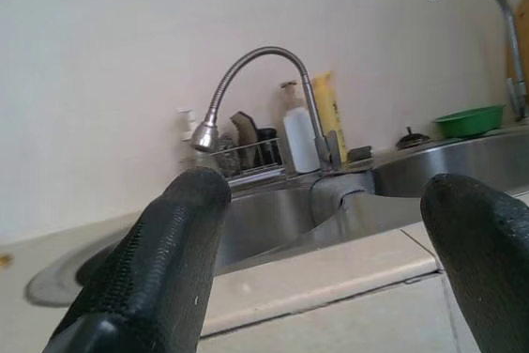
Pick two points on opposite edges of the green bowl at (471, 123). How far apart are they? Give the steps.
True size ≈ 12.1 cm
Edge pixels: (441, 129), (502, 117)
Size in pixels = √((502 − 441)² + (129 − 117)²) = 62 px
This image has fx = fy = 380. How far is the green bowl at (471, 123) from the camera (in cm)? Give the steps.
Depth = focal length × true size / size in pixels = 380 × 12.1 / 62 = 74.2 cm
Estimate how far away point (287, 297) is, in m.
0.263
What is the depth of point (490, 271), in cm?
7.1
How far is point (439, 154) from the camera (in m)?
0.759
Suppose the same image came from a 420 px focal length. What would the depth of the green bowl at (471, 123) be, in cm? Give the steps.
Depth = focal length × true size / size in pixels = 420 × 12.1 / 62 = 82.0 cm
